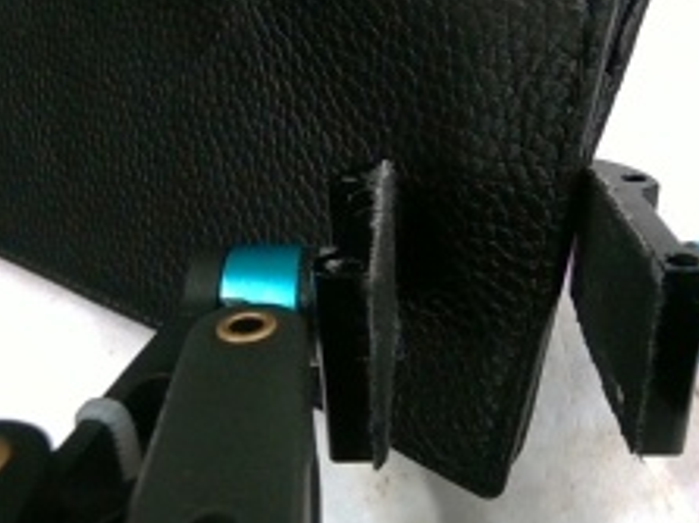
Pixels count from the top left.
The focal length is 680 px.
**Does the pouch at pixel column 239, row 70 lie beyond 8 centimetres of the camera? Format: JSON**
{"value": true}

**Is the surface at column 83, row 458 less than 4 centimetres away from where the picture was taken? Format: JSON**
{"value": false}

**Find the distance between the surface at column 678, row 4 and the camera. Use centimeters. Format: JSON**
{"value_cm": 17.1}

**Say the depth of the surface at column 311, row 70. Use centimeters. Format: JSON**
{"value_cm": 11.5}

**Can you tell me whether the surface at column 230, row 286 or the surface at column 531, row 471 is closer to the camera? Format: JSON**
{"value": "surface at column 230, row 286"}

**Is the surface at column 534, row 45 more distant from the camera than 20 centimetres? Format: JSON**
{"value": false}

